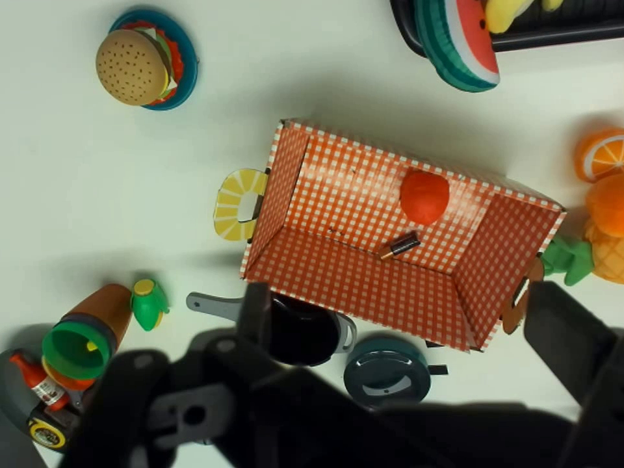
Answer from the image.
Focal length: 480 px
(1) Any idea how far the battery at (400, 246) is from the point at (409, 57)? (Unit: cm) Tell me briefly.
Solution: The distance of the battery at (400, 246) from the point at (409, 57) is about 20.3 cm.
